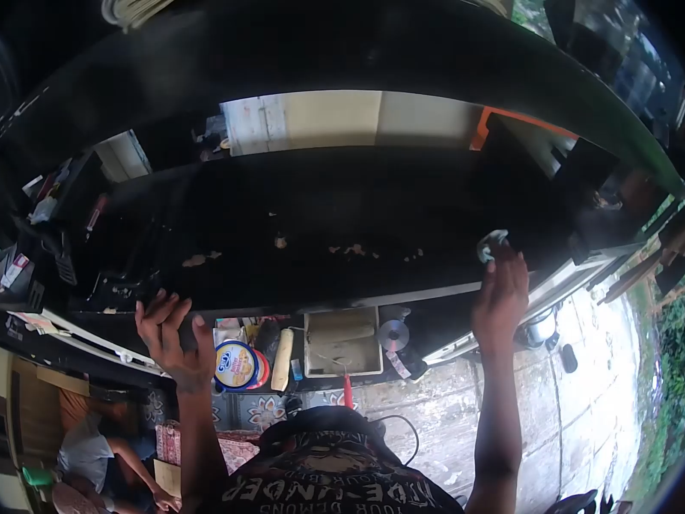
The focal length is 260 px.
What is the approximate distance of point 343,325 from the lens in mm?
993

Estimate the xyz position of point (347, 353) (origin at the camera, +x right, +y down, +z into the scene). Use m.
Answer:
(0.022, 0.360, 0.946)

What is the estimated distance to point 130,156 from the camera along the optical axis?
46.0cm

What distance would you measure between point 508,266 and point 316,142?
18.84 inches

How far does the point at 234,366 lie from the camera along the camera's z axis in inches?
25.72

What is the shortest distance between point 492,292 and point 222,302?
923mm

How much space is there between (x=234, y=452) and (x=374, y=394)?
33.40 inches

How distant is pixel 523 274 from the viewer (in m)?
0.30

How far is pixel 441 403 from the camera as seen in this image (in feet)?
4.43

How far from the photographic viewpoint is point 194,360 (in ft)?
0.89

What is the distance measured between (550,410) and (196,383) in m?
2.30

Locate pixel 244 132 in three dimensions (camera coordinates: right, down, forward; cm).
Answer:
(-21.7, -28.1, 51.7)

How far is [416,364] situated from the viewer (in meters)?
0.93

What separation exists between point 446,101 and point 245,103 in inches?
17.51

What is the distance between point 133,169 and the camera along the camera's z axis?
48.7 centimetres

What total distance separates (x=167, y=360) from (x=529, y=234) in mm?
627

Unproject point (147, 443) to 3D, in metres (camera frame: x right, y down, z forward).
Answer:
(-0.901, 0.881, 0.741)

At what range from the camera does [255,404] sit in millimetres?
1289
